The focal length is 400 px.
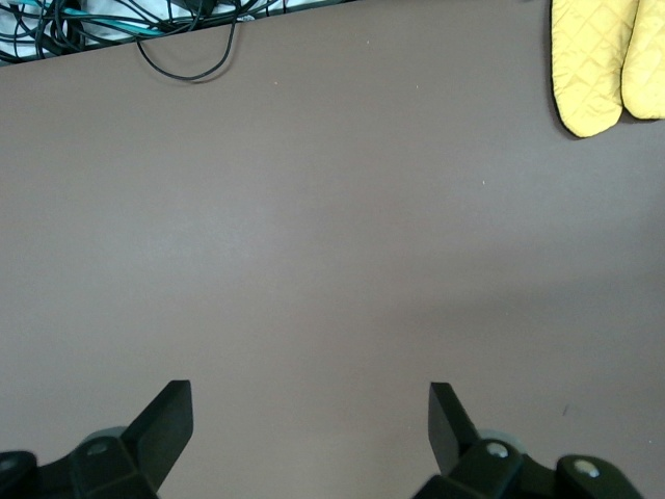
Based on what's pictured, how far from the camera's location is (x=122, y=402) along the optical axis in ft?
2.12

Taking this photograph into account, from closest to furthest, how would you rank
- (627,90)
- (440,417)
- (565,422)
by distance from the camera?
(440,417) → (627,90) → (565,422)

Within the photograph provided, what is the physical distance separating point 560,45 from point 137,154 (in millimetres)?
666

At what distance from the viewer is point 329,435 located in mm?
638

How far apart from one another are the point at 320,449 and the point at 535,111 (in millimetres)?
625

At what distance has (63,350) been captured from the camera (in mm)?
645

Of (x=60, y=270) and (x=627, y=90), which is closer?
(x=627, y=90)

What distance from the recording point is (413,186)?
24.46 inches

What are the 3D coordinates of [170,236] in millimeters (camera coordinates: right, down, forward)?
(-260, -28, 634)

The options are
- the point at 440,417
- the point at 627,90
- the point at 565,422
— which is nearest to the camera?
the point at 440,417

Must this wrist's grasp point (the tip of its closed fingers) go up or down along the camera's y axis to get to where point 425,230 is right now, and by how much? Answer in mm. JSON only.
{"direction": "up", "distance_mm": 99}

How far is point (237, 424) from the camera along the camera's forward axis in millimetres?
642

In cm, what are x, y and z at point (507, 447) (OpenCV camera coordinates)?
(4.5, 5.1, 10.5)

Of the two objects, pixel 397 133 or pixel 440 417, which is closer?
pixel 440 417

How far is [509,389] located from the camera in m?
0.63

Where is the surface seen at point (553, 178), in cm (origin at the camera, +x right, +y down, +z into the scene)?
(33.4, -11.6, 61.5)

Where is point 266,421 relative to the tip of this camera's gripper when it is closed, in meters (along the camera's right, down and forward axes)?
(-0.100, 0.205, 0.476)

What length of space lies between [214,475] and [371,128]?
0.61 m

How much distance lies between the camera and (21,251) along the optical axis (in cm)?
64.2

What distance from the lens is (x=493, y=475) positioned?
0.10 metres

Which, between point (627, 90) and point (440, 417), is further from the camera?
point (627, 90)

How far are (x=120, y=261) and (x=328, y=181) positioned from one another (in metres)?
0.36

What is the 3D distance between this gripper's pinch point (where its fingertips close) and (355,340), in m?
0.47

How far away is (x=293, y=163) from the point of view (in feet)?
2.05

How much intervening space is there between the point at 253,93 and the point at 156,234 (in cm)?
26.9

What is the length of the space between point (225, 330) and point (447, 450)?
0.56 metres

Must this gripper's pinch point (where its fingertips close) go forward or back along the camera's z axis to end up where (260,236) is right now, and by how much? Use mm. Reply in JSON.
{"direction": "forward", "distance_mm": 466}
